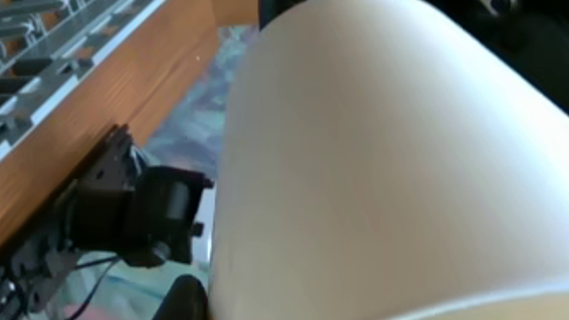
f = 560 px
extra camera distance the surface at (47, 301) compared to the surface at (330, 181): 17.6 in.
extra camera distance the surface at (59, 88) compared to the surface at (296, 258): 13.7 in.
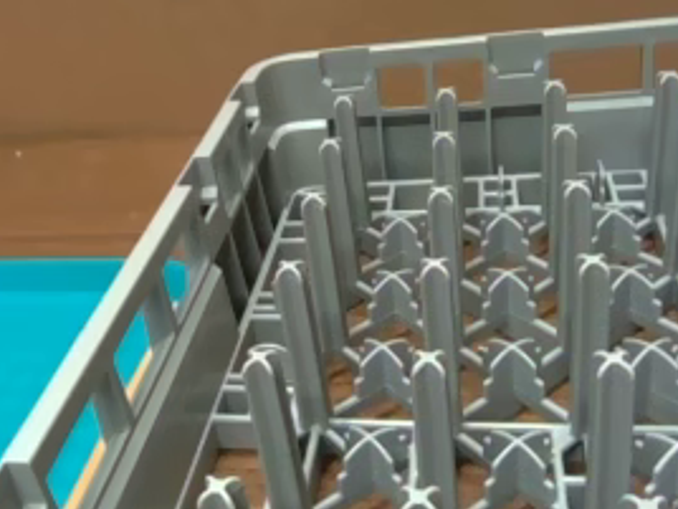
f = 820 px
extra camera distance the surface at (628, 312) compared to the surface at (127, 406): 4.1 in.
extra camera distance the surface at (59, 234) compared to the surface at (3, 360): 4.9 in.
